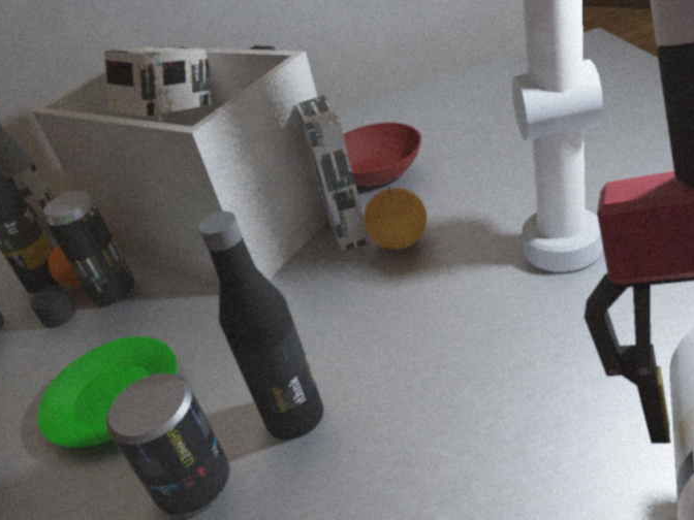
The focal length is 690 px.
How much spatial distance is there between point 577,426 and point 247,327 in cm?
29.3

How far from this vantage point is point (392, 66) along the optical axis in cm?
138.7

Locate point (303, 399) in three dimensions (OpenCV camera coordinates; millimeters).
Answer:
(-40, 127, 630)

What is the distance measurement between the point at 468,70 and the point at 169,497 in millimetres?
898

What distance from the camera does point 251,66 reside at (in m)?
0.881

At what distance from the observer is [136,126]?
2.504ft

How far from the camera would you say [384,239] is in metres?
0.817

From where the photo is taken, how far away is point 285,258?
0.877 meters

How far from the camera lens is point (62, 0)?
46.40 inches

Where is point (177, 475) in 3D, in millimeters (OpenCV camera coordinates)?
(-141, 179, 573)

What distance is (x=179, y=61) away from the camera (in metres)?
0.870

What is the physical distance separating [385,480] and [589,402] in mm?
191

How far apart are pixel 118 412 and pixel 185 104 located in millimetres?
463

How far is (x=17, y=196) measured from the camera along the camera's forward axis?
0.887 m

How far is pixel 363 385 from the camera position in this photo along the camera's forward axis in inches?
26.98

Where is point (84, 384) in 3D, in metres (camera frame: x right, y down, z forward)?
(-0.294, 0.139, 0.769)
